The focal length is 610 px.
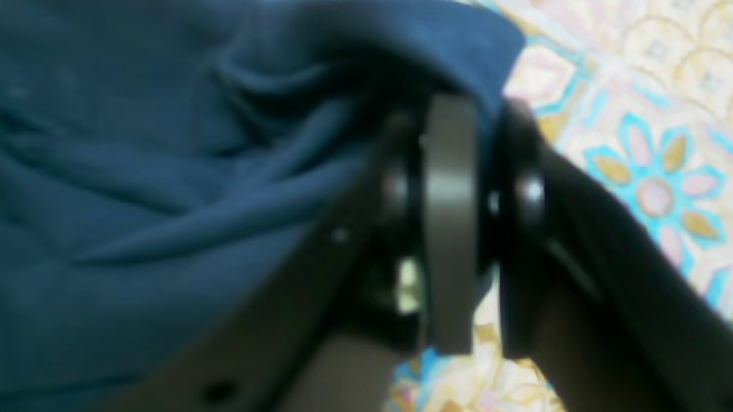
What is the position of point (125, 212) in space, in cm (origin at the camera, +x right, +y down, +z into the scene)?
(-8.7, 0.2, 24.7)

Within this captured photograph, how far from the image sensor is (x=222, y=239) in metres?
0.235

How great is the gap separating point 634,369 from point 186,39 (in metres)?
0.230

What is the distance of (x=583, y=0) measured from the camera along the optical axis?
26.7cm

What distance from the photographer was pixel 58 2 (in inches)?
10.29

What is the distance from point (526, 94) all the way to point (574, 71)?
25mm

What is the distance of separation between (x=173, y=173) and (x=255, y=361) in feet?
0.627

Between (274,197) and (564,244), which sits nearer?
(564,244)

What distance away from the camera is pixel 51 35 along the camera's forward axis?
0.259 metres

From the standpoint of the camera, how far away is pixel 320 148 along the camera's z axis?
22.2 cm

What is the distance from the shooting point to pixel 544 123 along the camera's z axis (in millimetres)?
260

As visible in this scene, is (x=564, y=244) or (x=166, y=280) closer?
(x=564, y=244)

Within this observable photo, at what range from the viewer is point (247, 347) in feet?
0.221

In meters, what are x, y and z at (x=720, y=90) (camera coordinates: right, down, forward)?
(0.159, -0.052, 0.249)

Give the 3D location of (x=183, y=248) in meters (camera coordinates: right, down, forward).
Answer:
(-0.064, 0.015, 0.238)

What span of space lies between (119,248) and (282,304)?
18.5 cm

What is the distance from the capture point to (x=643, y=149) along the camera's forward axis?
25.1 cm

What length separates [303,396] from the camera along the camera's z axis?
0.066m

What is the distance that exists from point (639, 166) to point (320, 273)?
214mm

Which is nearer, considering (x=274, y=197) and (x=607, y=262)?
(x=607, y=262)

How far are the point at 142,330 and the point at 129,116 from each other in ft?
0.267
